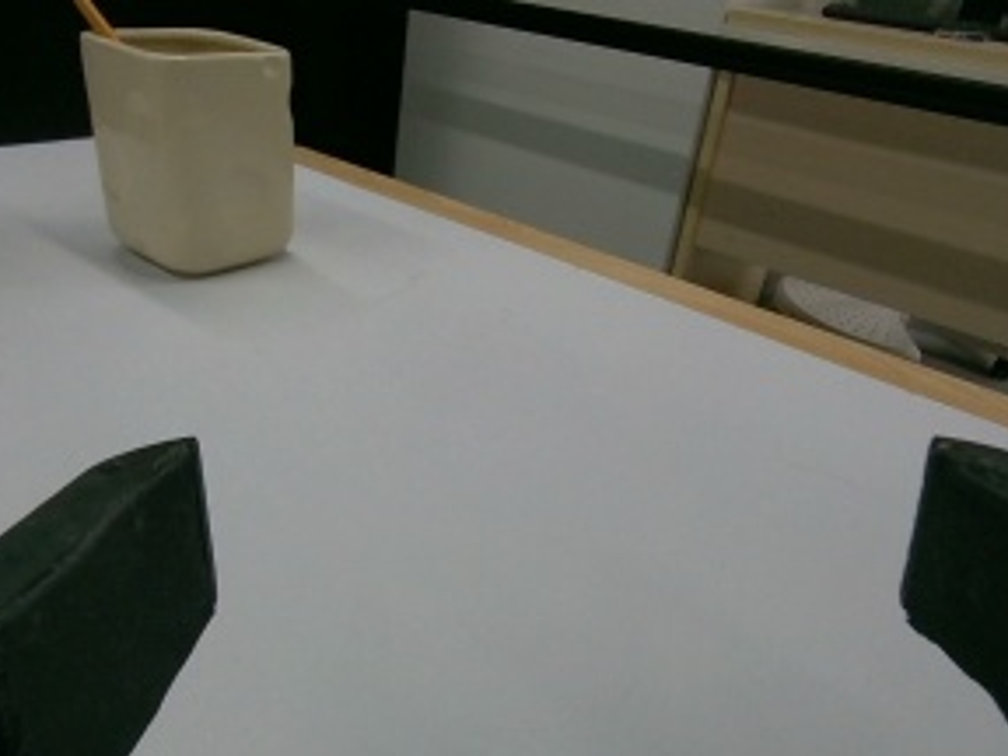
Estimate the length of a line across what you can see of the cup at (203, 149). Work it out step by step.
Actual size ≈ 9.5 cm
Endpoints: (101, 155), (293, 145)
Size in the image = √((293 - 101)² + (155 - 145)²) = 192 px
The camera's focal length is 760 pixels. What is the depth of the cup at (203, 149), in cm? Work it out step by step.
Depth = focal length × actual size / size in the image = 760 × 9.5 / 192 = 37.6 cm
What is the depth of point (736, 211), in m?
1.457
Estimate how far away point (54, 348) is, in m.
0.319
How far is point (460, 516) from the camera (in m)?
0.256
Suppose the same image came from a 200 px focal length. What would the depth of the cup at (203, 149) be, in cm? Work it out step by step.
Depth = focal length × actual size / size in the image = 200 × 9.5 / 192 = 9.9 cm
